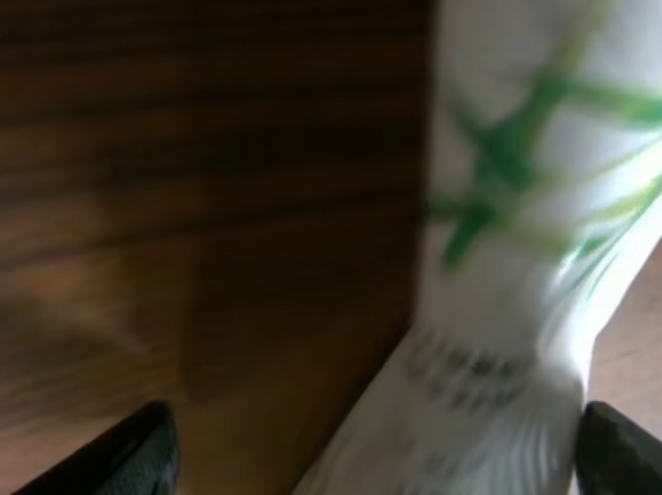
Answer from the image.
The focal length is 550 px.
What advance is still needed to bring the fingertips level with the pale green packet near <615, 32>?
2.2 cm ahead.
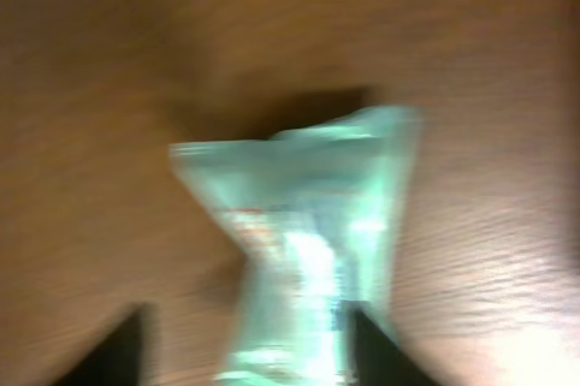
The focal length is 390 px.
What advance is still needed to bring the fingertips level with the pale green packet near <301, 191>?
7.2 cm ahead.
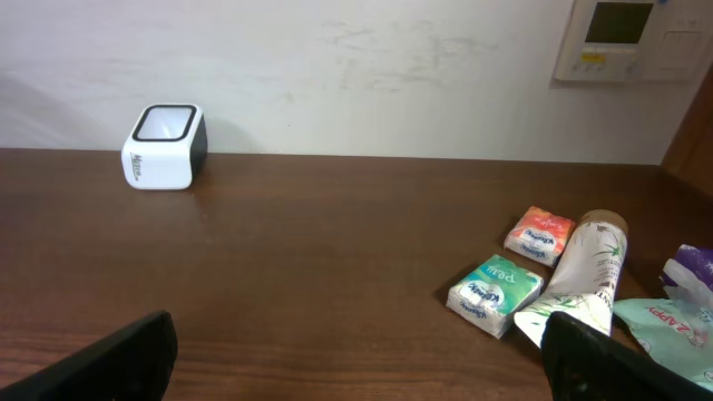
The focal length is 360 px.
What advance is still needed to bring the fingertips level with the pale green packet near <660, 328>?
14.5 cm ahead.
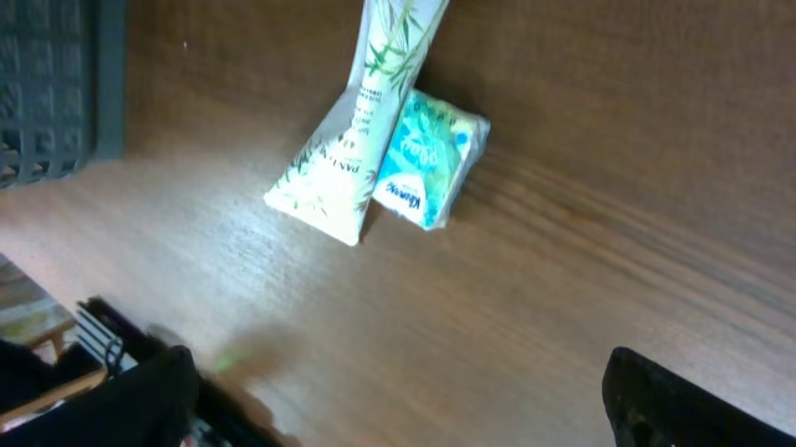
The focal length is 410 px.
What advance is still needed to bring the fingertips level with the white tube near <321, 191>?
18.8 cm ahead.
